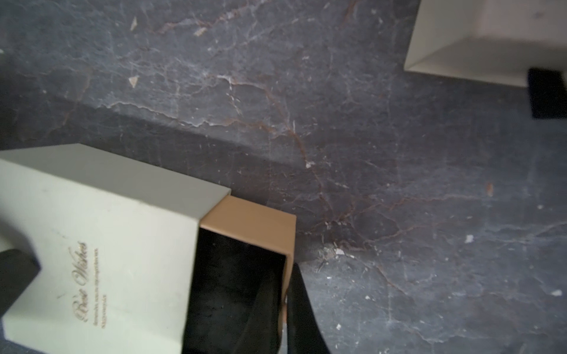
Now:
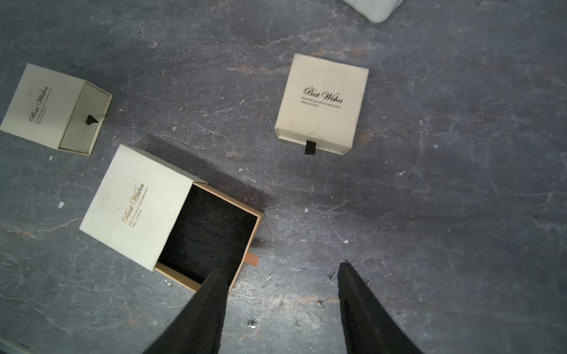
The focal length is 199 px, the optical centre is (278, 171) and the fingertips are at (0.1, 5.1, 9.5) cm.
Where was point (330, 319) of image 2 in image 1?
out of view
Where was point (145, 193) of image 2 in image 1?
[97, 260]
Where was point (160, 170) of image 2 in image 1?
[107, 205]
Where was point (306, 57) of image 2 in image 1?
out of view
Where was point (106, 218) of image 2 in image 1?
[45, 316]
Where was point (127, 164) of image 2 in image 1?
[27, 202]
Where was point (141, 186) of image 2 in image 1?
[83, 248]
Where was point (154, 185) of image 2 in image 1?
[108, 242]
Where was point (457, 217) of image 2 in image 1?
out of view
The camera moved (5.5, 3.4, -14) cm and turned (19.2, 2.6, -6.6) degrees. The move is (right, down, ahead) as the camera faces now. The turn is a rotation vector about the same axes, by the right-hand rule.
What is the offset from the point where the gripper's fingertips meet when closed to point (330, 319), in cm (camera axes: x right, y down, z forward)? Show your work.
Match in image 1: out of view, so can't triangulate
Estimated depth: about 21.1 cm
Right of the camera: about 5.5 cm
Down from the camera: about 14.7 cm
Offset = (right, down, depth) - fingertips = (5.5, 14.7, 21.1) - (0.1, 5.1, 9.5) = (5.4, 9.6, 11.6) cm
Between the fingers? no
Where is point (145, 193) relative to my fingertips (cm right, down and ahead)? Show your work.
Match in image 1: (97, 260)
Lens distortion: small
Without the rotation = (97, 260) rotated by (-19.2, -2.6, 6.6) degrees = (17, 335)
Parallax in y = 335 - 193 = 142 px
Pixels from centre = 335 - 171 = 164 px
Depth = (focal length * move down - pixels from centre * move ahead) / parallax = (199 * 3.4 - 164 * (-14)) / 142 = (676.6 - (-2296)) / 142 = 2972.6 / 142 = 20.9 cm
Right of the camera: about -14.0 cm
Down from the camera: about 2.1 cm
Offset = (right, down, depth) - fingertips = (-14.0, 2.1, 20.9) - (0.1, 5.1, 9.5) = (-14.1, -3.0, 11.4) cm
Between the fingers? no
